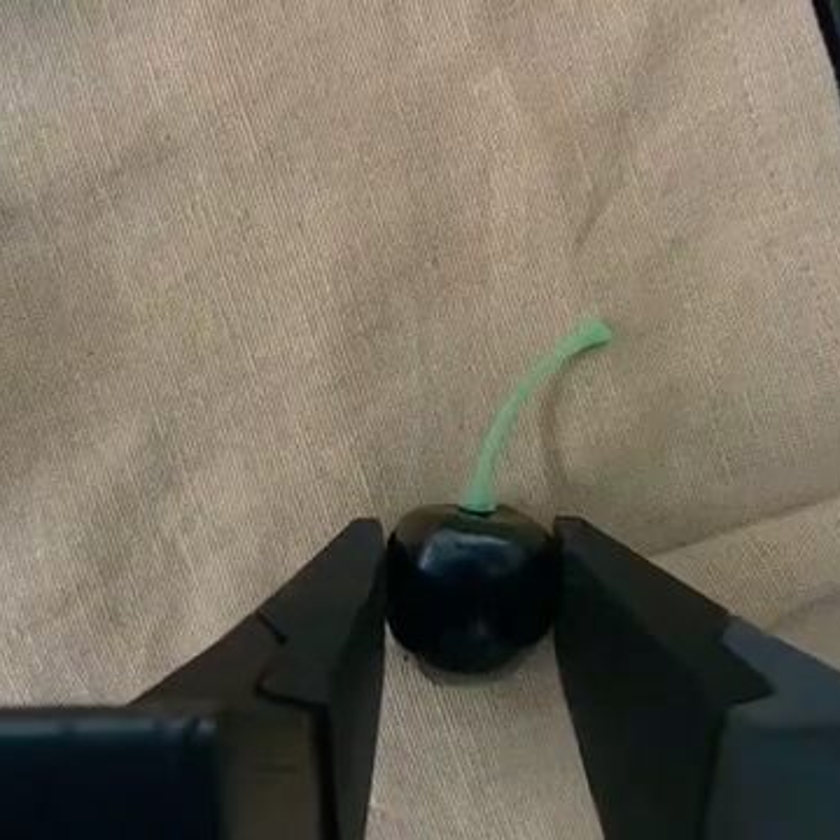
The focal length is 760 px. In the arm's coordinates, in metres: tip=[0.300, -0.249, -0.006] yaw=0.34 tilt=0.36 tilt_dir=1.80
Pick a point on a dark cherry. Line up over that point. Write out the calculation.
Dark cherry: at (472, 591)
Spot straight below the gripper: (480, 558)
Gap right in the image: about -0.003 m
Gap up in the image: about -0.002 m
Image right, in the arm's axes = (cos(yaw), sin(yaw)) = (cos(0.34), sin(0.34)) = (0.943, 0.333)
Image up, in the arm's axes = (-sin(yaw), cos(yaw)) = (-0.333, 0.943)
Move = gap right * image right + gap up * image up = -0.003 * (0.943, 0.333) + (-0.002) * (-0.333, 0.943) = (-0.002, -0.003) m
Target = tip + move = (0.300, -0.249) + (-0.002, -0.003) = (0.298, -0.252) m
Distance to move = sqrt((-0.002)^2 + (-0.003)^2) = 0.004 m
Lined up already (within 0.02 m)? 0.004 < 0.02, so yes
